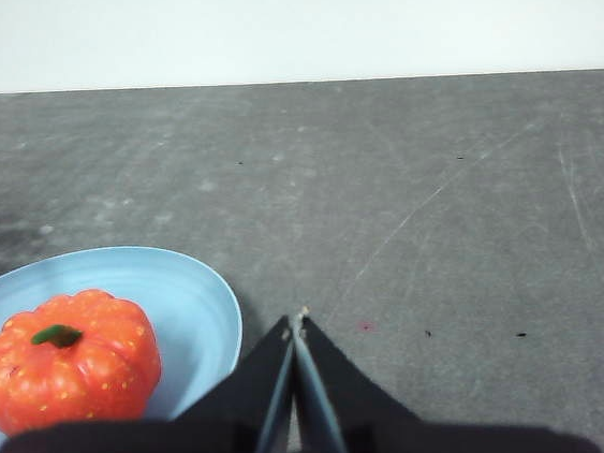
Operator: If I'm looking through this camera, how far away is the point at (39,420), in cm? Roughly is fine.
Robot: 20 centimeters
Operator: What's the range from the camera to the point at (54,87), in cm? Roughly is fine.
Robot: 80 centimeters
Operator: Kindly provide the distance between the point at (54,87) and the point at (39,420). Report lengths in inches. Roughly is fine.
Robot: 29 inches
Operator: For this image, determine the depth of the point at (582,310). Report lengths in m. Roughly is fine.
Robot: 0.30 meters
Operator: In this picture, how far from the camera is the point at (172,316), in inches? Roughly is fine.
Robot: 12 inches
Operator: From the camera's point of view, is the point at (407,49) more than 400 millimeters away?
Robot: Yes
